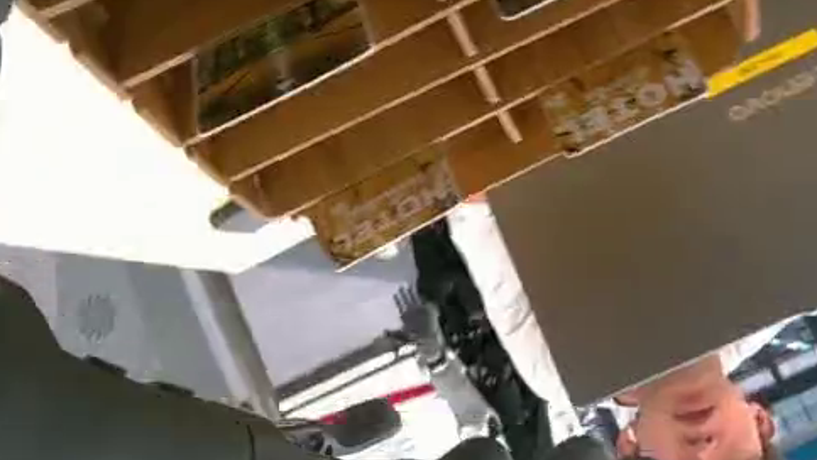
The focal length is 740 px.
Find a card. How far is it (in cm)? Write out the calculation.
Location: (269, 60)
Opposite edges: (197, 94), (363, 17)
Span in the image = √((363 − 197)² + (94 − 17)²) = 183 px
Actual span ≈ 5.2 cm
Depth = focal length × actual span / span in the image = 740 × 5.2 / 183 = 21.0 cm
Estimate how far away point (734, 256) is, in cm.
39.4
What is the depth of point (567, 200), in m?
0.422
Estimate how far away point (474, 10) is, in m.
0.251
